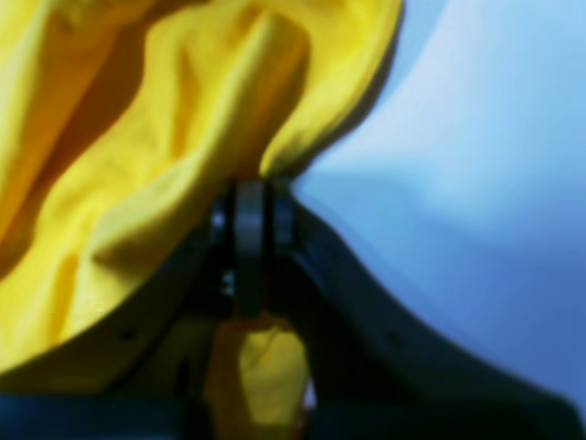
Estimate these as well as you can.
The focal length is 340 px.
> What depth would a depth sensor at the camera report for the table at [478, 153]? (Unit: centimetres) Digits only.
10.8
> What's the camera's distance to the shirt at [112, 153]? (Unit: centimetres) Digits only.
12.8
> What's the camera's distance to point [377, 195]? (Unit: centimetres) Digits only.
11.6
> By what amount is point [355, 43] deeper than point [99, 405]? (Unit: centimetres) Digits only.
7.8
> distance camera point [112, 383]
(Unit: centimetres) Digits only.
4.5
> does point [527, 372] sit further than 20 cm away from the lens
Reply YES or NO.
NO
> Report the depth value at point [577, 260]. (Unit: centimetres) Digits only.
10.2
> Give me the range from the camera to point [453, 203]. (Unit: centimetres) Digits only.
11.0
